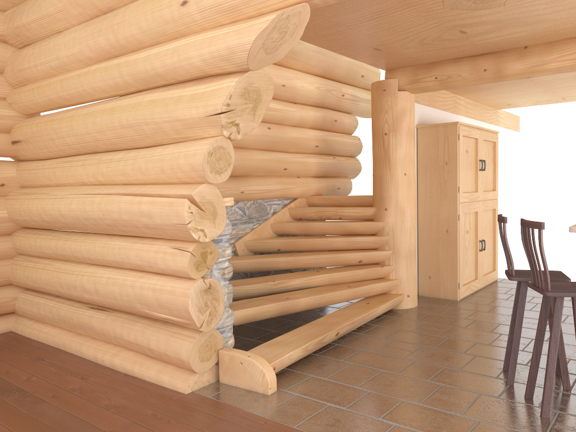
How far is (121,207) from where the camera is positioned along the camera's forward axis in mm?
4195

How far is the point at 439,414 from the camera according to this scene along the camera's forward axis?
11.3ft

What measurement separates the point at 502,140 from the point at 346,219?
534 centimetres

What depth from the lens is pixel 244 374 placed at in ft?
12.9

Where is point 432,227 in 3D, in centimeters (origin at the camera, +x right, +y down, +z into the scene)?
(200, 16, 693)

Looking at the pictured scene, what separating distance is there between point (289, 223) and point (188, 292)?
2.91 meters

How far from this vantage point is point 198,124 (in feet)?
12.6

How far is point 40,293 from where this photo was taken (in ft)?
18.4

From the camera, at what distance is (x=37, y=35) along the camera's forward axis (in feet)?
17.3

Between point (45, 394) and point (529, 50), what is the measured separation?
566cm

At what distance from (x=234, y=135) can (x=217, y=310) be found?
4.55 ft

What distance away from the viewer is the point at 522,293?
3883 mm

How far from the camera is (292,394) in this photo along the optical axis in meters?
3.82

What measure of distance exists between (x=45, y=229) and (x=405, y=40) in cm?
436

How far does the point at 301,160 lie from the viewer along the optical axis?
689 cm

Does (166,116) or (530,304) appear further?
(530,304)

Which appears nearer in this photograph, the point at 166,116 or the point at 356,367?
the point at 166,116

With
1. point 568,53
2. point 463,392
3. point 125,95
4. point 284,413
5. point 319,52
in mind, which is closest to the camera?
point 284,413

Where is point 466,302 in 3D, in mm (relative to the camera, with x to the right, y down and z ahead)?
(2362, 1153, 6618)

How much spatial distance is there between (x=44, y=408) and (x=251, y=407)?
1.52 metres

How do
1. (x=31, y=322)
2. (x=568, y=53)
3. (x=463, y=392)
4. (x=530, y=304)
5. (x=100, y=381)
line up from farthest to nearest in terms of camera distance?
(x=530, y=304), (x=31, y=322), (x=568, y=53), (x=100, y=381), (x=463, y=392)

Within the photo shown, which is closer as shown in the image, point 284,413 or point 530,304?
point 284,413

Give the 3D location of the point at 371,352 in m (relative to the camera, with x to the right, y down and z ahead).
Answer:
(0.79, 1.30, 4.74)
